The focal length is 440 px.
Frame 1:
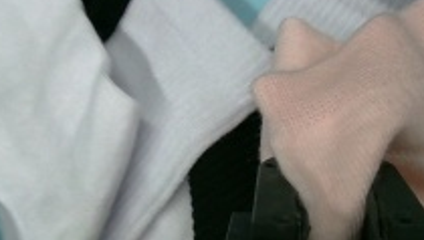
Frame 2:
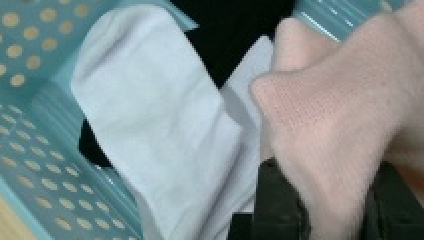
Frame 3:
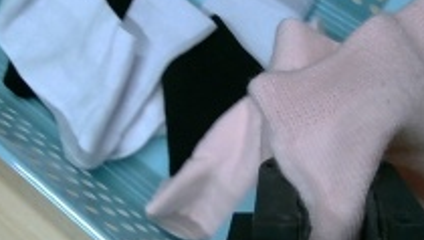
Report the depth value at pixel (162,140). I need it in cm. ~30.8 cm.
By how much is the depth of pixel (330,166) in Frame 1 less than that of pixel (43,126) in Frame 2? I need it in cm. 22.6 cm.
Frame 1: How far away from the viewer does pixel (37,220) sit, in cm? ~16.7 cm.
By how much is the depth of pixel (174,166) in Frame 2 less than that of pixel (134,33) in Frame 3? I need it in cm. 6.9 cm.
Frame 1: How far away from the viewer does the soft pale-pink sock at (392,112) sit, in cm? ~8.4 cm.
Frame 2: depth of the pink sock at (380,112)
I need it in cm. ~8.5 cm.
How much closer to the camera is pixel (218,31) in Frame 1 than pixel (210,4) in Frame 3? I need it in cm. 16.6 cm.
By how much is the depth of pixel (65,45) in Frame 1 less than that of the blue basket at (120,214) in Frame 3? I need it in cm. 8.1 cm.
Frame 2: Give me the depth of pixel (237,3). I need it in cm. ~28.1 cm.
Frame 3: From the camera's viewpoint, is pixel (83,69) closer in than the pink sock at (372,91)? No.
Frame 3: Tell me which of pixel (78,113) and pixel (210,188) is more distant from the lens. Pixel (78,113).
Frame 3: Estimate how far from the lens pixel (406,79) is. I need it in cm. ~8.7 cm.
